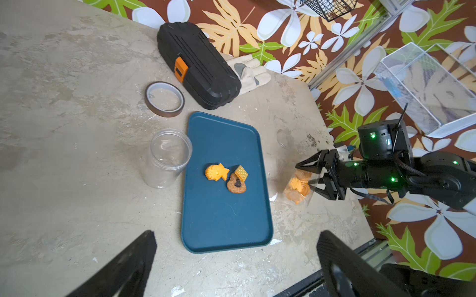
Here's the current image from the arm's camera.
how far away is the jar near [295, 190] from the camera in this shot 43.7 centimetres
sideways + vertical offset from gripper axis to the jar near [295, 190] Right 15.5 centimetres / down 20.5 centimetres
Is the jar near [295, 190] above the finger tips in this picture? Yes
